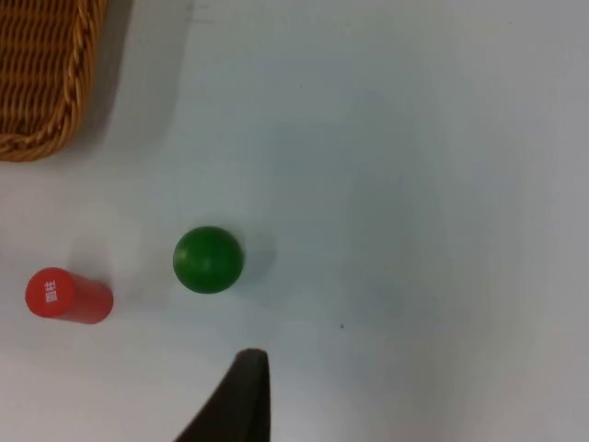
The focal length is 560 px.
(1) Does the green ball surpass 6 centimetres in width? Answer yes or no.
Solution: no
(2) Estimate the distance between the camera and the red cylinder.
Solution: 32 centimetres
